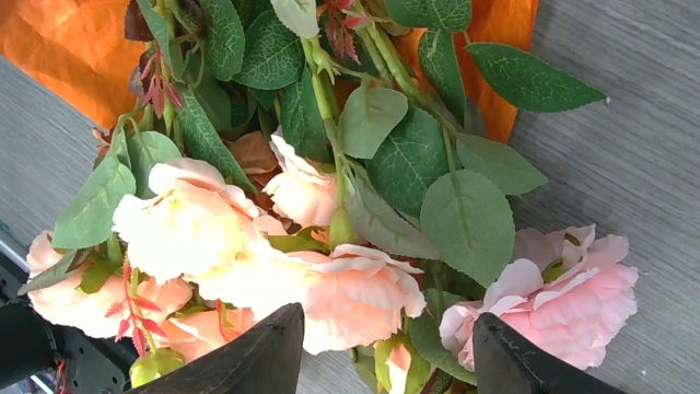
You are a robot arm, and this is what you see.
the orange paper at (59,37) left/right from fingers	Left: 16.5 cm.
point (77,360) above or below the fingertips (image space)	Below.
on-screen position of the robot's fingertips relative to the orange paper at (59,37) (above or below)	Below.
